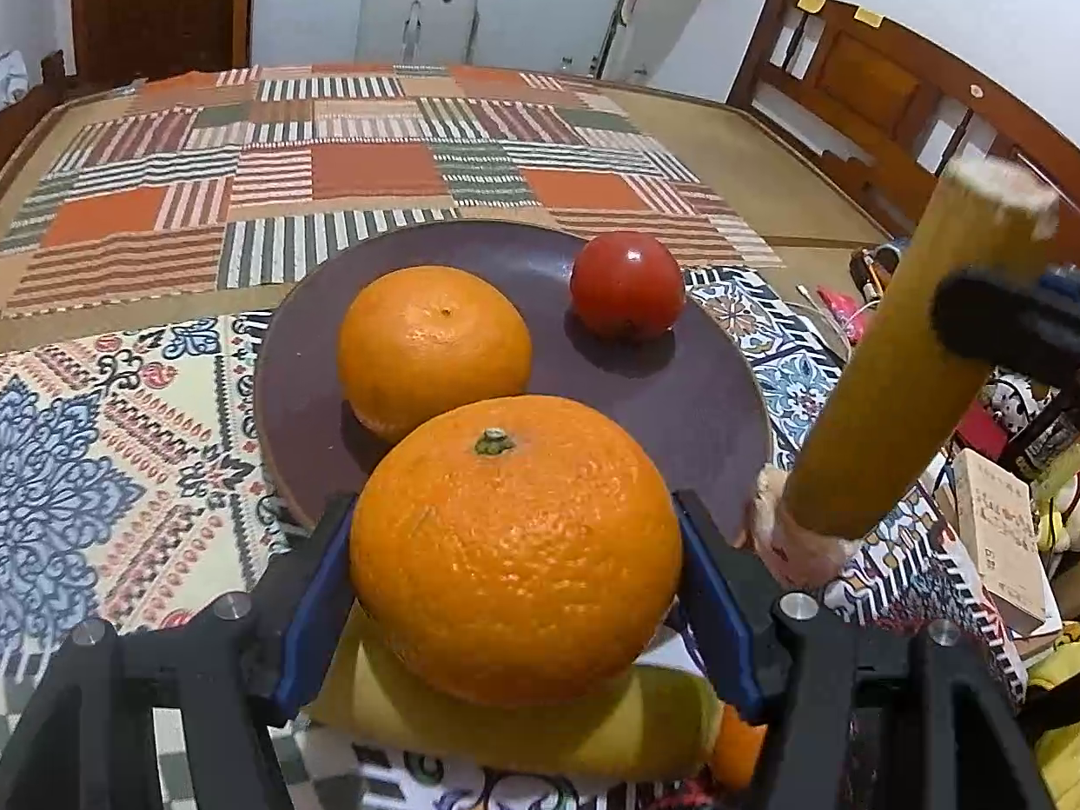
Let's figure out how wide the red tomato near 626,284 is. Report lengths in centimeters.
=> 5 centimeters
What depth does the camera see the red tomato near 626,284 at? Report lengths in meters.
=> 0.21 meters
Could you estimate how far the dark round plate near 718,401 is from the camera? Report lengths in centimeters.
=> 21 centimeters
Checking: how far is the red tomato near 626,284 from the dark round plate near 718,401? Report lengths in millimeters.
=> 62 millimeters
